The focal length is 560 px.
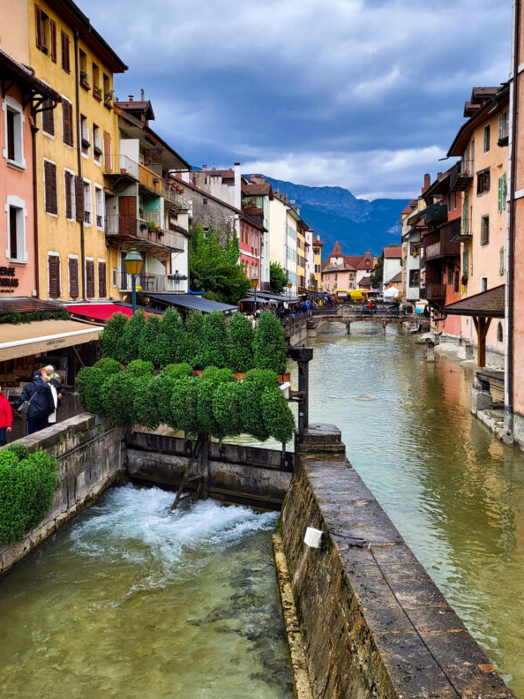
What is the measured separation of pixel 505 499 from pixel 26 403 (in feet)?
37.9

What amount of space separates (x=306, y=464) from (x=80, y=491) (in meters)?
5.44

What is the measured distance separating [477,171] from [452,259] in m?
10.5

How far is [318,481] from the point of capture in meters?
10.4

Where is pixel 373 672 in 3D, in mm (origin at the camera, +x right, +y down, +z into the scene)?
(1012, 2929, 5383)

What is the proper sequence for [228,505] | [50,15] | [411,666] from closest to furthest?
[411,666] < [228,505] < [50,15]

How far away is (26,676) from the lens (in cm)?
775

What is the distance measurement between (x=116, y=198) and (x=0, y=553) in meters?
20.7

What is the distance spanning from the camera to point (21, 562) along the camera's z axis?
10.7 metres

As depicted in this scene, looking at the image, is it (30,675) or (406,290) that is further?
(406,290)

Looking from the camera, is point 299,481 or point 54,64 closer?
point 299,481

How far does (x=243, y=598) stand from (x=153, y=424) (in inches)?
200

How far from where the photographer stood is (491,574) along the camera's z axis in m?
10.4

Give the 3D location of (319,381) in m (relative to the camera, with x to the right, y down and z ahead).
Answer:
(3.28, 1.79, 32.35)

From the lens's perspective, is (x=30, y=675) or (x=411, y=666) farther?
(x=30, y=675)

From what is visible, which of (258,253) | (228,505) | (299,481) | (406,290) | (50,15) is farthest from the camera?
(406,290)

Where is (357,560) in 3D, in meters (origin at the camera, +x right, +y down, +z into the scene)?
(1.18, 2.60, 7.20)

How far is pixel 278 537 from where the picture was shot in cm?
1170

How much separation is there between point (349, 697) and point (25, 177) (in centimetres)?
1785

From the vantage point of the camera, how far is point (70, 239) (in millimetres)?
21960

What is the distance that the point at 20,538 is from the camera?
10112mm

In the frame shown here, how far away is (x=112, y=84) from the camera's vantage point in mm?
26642

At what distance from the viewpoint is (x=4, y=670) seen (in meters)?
7.86
